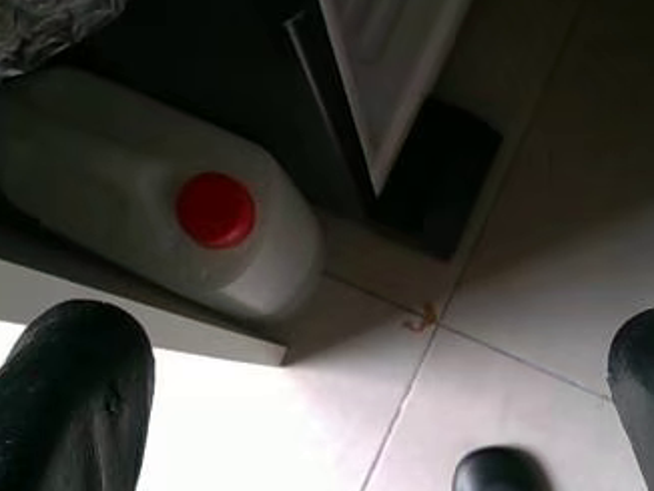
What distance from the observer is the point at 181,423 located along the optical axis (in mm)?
678

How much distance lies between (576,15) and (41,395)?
679 mm

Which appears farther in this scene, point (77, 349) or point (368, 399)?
point (368, 399)

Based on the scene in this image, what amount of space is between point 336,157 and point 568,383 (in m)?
0.290

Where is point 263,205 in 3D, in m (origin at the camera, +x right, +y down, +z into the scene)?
(-0.037, -0.022, 0.478)

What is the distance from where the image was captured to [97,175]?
46.1 cm

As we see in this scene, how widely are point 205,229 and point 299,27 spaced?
0.206 m

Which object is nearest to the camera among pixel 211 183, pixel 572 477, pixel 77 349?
pixel 77 349

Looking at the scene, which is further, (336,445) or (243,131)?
(336,445)

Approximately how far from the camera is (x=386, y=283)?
67.0 cm

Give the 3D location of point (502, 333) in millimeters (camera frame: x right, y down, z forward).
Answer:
(139, 72, 652)

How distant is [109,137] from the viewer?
46.6cm

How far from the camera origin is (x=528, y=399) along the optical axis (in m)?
0.641

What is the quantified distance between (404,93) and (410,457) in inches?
11.14

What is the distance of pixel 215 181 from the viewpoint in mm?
455

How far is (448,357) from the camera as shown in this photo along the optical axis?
0.655 m

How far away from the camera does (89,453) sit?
0.247ft

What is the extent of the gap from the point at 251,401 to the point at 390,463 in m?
0.124

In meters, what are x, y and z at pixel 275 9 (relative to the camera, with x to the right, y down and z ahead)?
(-0.015, -0.066, 0.237)

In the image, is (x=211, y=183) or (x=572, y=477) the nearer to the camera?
(x=211, y=183)

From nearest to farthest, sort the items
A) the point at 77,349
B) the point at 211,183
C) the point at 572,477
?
the point at 77,349
the point at 211,183
the point at 572,477

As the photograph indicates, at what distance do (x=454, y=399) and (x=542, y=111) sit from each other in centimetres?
24.3

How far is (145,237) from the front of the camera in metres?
0.451
